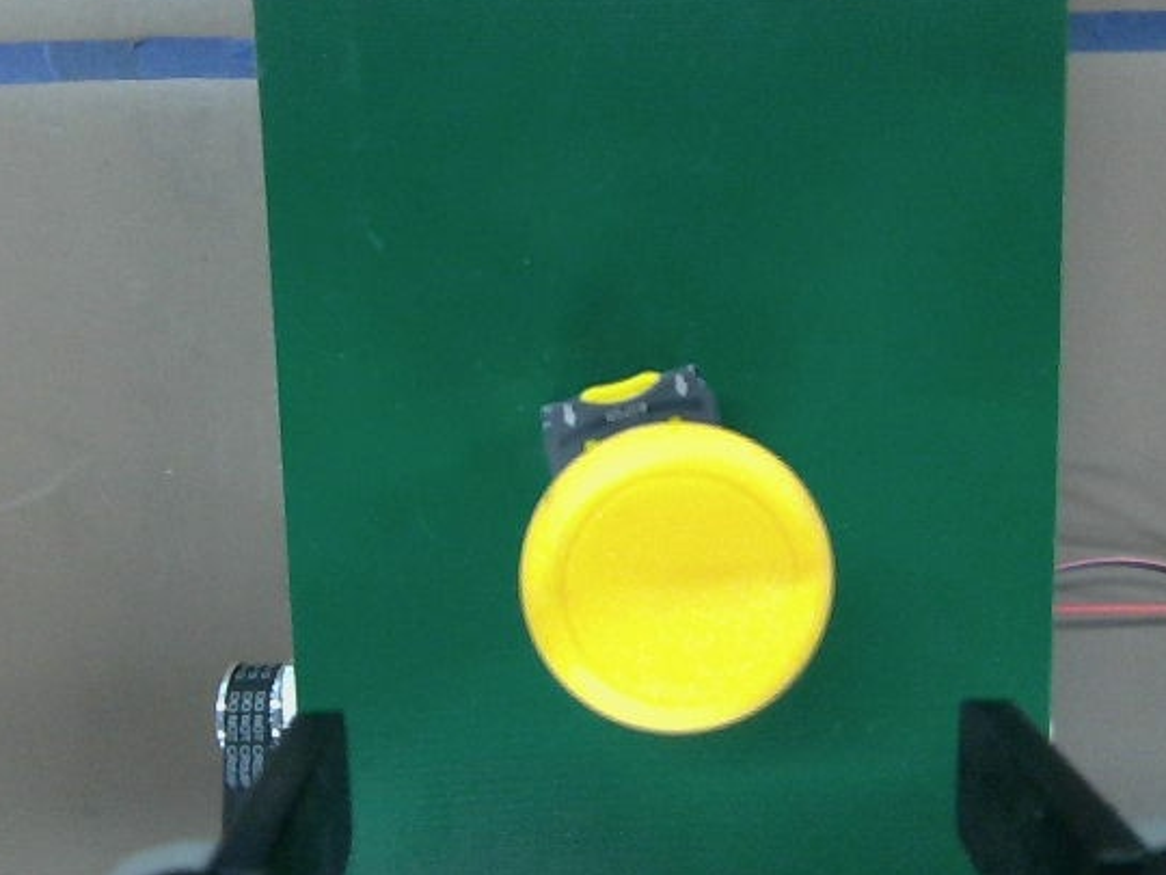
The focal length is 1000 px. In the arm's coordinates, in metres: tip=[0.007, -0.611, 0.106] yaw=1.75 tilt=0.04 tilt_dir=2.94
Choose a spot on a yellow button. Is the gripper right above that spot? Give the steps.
Yellow button: at (676, 560)
Where the gripper would land: (646, 726)
Gap right in the picture ≈ 0.005 m
Gap up in the picture ≈ 0.029 m
Picture right, in the arm's axes = (cos(yaw), sin(yaw)) = (cos(1.75), sin(1.75)) = (-0.178, 0.984)
Picture up, in the arm's axes = (-sin(yaw), cos(yaw)) = (-0.984, -0.178)
Move = gap right · picture right + gap up · picture up = 0.005 · (-0.178, 0.984) + 0.029 · (-0.984, -0.178) = (-0.029, 0.000) m
New position = tip + move = (0.007, -0.611) + (-0.029, 0.000) = (-0.022, -0.611) m
Length of the move = √((-0.029)² + 0.000²) = 0.029 m
Lined up (within 0.02 m)? 0.029 ≥ 0.02, so no
